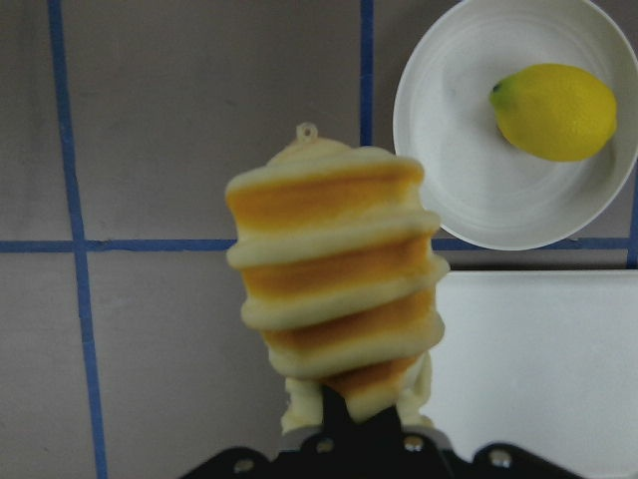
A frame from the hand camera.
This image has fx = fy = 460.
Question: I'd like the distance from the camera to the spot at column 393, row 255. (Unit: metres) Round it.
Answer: 0.13 metres

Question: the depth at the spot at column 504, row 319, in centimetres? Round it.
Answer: 40 centimetres

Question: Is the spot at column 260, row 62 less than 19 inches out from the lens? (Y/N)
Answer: Y

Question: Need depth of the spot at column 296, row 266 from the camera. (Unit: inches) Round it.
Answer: 5 inches

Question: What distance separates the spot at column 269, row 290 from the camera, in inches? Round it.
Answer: 5 inches

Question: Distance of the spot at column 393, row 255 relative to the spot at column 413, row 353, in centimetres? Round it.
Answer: 3 centimetres

